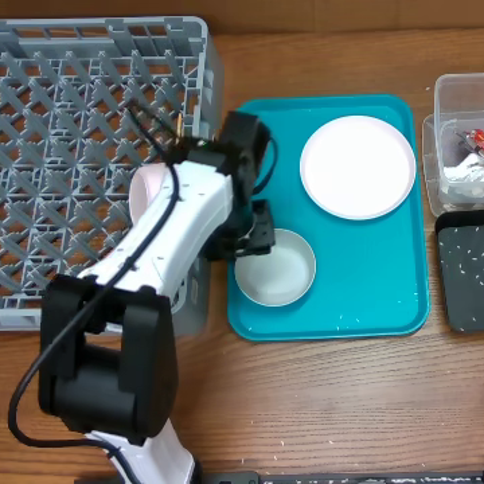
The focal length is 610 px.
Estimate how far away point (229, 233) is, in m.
0.736
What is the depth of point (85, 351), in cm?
49.3
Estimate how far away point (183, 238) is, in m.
0.524
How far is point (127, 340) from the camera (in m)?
0.453
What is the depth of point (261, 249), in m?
0.800
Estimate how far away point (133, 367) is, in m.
0.458
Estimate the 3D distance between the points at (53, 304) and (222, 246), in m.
0.332
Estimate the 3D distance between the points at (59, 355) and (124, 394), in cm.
5.7
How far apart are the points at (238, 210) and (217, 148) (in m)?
0.091
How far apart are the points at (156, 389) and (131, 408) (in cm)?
2.5
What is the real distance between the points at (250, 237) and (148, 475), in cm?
30.7
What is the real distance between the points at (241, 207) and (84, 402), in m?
0.283
